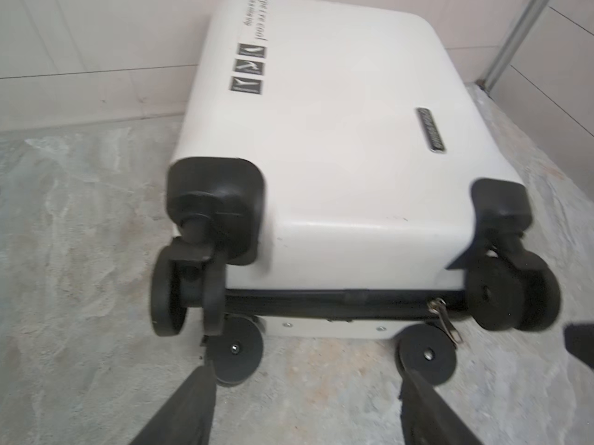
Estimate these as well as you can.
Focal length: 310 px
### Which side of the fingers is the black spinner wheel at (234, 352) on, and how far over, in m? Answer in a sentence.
I need to move sideways to line up with the black spinner wheel at (234, 352), and the move is 0.069 meters left.

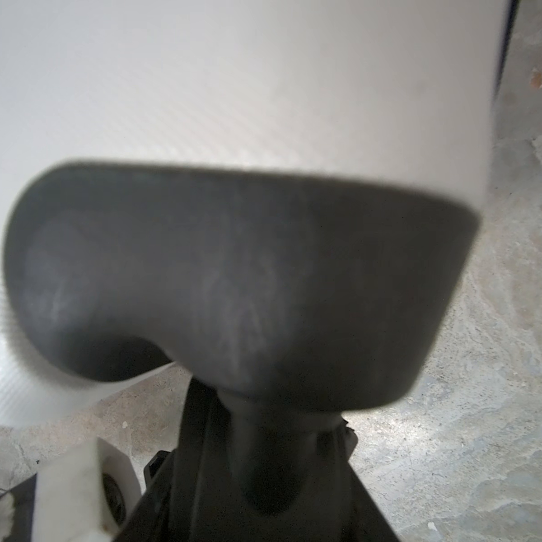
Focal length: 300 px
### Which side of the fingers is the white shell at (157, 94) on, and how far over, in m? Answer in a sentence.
I need to move sideways to line up with the white shell at (157, 94), and the move is 0.013 meters left.

